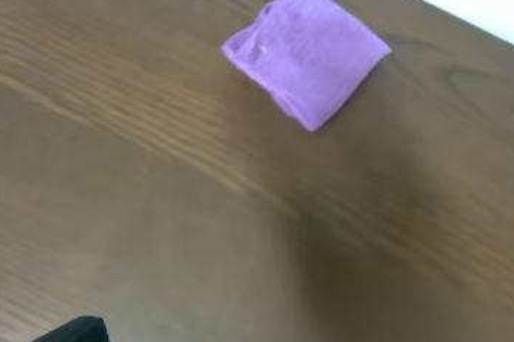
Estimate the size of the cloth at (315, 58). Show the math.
Actual size ≈ 12.2 cm
Edge pixels: (263, 10), (352, 93)
Apparent size = sqrt((352 - 263)^2 + (93 - 10)^2) = 122 px
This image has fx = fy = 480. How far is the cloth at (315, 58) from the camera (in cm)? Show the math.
Distance = focal length * actual size / apparent size = 480 * 12.2 / 122 = 48.0 cm
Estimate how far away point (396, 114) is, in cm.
53.7
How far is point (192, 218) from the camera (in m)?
0.43
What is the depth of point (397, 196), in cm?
49.6
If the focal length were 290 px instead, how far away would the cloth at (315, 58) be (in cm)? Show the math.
Distance = focal length * actual size / apparent size = 290 * 12.2 / 122 = 29.0 cm
